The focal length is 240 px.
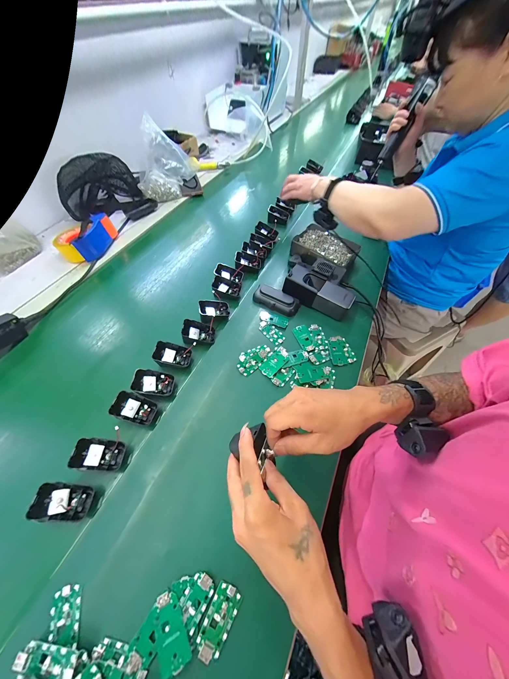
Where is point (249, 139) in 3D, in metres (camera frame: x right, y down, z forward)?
(-0.023, -0.968, 1.159)

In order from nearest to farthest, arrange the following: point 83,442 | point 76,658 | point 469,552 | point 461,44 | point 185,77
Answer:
point 469,552 < point 76,658 < point 83,442 < point 461,44 < point 185,77

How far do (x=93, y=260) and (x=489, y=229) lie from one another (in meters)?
0.964

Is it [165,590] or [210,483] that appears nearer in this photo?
[165,590]

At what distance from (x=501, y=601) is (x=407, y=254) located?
2.264 ft

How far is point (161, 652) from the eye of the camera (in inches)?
10.26

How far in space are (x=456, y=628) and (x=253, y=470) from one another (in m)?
0.195

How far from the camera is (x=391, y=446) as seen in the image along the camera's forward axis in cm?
40.7

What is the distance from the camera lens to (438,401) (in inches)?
12.53

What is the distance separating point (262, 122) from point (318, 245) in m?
0.775

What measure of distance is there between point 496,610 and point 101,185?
1194 millimetres

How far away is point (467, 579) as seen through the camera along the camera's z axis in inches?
7.45

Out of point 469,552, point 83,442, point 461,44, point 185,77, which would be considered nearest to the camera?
point 469,552

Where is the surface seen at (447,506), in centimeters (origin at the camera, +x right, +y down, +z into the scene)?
(19.0, 16.4, 23.5)

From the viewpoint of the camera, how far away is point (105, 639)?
275 mm

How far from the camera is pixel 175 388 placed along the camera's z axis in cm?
46.6

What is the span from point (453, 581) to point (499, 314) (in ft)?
4.507

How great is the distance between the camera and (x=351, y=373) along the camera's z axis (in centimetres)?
48.4

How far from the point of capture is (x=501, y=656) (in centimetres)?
15.5

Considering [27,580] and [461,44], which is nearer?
[27,580]

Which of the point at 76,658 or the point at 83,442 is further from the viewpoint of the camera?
the point at 83,442

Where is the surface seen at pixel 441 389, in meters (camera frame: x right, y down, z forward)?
(0.252, 0.068, 0.322)

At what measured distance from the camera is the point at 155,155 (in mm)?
771
